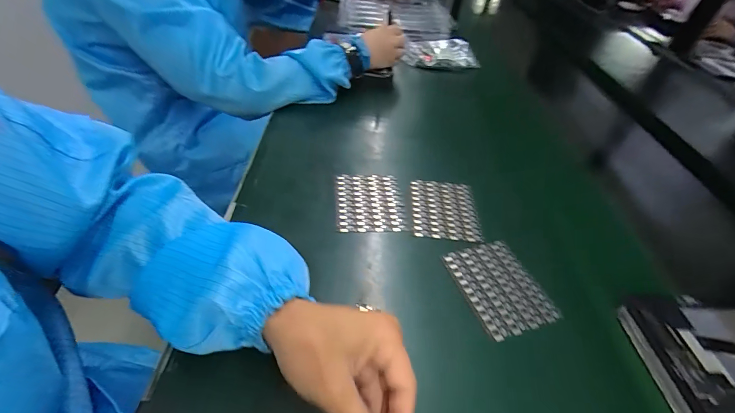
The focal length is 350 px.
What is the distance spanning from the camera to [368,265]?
0.358 m

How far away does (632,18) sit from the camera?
174.4 centimetres

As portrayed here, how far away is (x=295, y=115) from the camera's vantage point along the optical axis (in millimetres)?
577

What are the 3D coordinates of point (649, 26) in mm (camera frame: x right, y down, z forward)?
(1441, -922, 1772)

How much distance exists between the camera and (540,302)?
344mm

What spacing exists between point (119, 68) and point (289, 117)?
344 millimetres

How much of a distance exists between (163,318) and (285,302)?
0.290 ft

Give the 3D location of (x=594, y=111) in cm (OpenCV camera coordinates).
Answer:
(98.2, -41.2, 150.2)

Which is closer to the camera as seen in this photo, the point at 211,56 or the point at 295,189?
the point at 295,189

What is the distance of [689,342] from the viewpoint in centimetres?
30.7

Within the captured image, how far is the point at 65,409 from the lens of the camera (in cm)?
27.6

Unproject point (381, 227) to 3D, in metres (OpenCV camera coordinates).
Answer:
(0.016, 0.024, 0.399)

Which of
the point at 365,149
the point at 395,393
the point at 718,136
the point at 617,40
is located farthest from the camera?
the point at 617,40

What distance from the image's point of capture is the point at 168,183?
310mm

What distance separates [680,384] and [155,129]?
2.818ft

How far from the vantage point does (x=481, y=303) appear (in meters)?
0.336

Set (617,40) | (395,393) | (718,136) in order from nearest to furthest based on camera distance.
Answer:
(395,393)
(718,136)
(617,40)

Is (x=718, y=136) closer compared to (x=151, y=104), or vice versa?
(x=151, y=104)

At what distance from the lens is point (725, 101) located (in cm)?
96.7

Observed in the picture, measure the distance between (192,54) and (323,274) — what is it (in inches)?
15.79

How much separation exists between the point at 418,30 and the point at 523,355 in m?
0.800

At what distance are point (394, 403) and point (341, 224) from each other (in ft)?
0.697

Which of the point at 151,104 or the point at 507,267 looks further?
the point at 151,104
